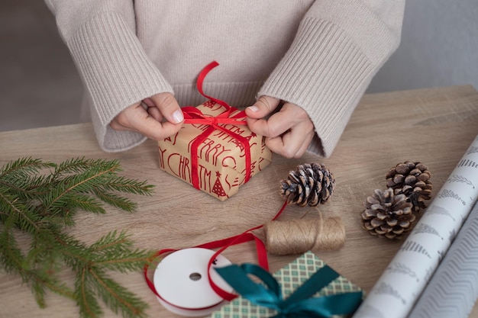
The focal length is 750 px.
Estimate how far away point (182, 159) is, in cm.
90.7
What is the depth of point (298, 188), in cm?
87.8
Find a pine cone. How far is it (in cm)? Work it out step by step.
Location: (308, 185)
Endpoints: (280, 191), (334, 179)
Size in the image = √((334 − 280)² + (191 − 179)²) = 55 px
Physical size ≈ 6.5 cm
Depth = focal length × physical size / size in the image = 750 × 6.5 / 55 = 88.6 cm
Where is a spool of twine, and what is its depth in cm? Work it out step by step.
Location: (304, 236)
Endpoints: (265, 238), (344, 232)
Size in the image = √((344 − 265)² + (238 − 232)²) = 79 px
Physical size ≈ 8.8 cm
Depth = focal length × physical size / size in the image = 750 × 8.8 / 79 = 83.5 cm
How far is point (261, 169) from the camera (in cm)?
94.9
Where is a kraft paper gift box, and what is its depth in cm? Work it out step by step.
Location: (214, 150)
Endpoints: (158, 143), (271, 158)
Size in the image = √((271 − 158)² + (158 − 143)²) = 114 px
Physical size ≈ 13.7 cm
Depth = focal length × physical size / size in the image = 750 × 13.7 / 114 = 90.1 cm
